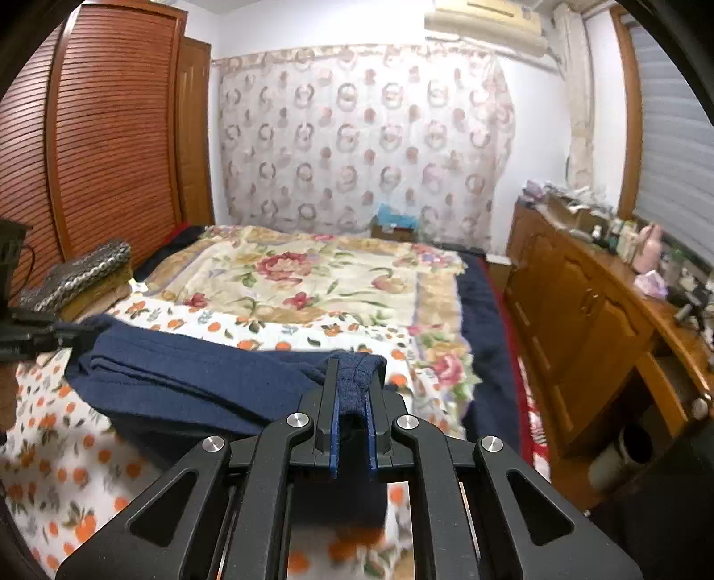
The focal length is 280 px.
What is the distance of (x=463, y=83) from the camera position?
135.2 centimetres

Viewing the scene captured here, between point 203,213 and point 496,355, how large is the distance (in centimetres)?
236.0

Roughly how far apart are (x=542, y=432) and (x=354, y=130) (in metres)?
2.001

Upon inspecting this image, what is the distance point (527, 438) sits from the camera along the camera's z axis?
0.462m

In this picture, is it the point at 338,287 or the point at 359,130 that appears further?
the point at 359,130

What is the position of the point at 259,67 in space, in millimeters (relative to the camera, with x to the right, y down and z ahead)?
(-709, -1791, 1515)

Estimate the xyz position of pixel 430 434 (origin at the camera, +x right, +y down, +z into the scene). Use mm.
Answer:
(22, 38, 67)

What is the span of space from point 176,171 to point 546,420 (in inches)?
88.40

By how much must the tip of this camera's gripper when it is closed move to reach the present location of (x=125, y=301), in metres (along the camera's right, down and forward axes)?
(-0.441, -0.025, 0.280)

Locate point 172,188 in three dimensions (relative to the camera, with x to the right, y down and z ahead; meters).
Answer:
(-0.918, -0.554, 1.132)

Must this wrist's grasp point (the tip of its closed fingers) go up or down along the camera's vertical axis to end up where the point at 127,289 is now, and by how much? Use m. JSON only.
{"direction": "up", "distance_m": 0.049}

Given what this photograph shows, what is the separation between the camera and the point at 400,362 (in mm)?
311

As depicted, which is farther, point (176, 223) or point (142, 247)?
point (176, 223)

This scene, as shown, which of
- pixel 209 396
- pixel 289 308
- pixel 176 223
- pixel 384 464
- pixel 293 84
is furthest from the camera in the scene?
pixel 293 84

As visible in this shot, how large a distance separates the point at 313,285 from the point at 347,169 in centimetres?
123.4

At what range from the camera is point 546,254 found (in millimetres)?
1268

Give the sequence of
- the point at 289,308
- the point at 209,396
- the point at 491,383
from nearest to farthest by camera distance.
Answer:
the point at 209,396
the point at 491,383
the point at 289,308

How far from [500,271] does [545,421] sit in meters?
1.179

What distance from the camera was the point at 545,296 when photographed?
1258mm

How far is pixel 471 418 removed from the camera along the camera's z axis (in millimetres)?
522

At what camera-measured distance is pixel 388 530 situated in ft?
0.501

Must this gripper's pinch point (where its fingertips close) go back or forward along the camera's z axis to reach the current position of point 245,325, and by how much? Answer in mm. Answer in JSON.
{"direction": "forward", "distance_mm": 238}

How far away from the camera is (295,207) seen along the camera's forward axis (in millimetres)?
2094

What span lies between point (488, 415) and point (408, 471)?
59.0cm

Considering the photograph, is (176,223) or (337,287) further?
(176,223)

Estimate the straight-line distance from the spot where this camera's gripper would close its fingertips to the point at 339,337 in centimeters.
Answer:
22.2

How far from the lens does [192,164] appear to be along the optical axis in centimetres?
175.7
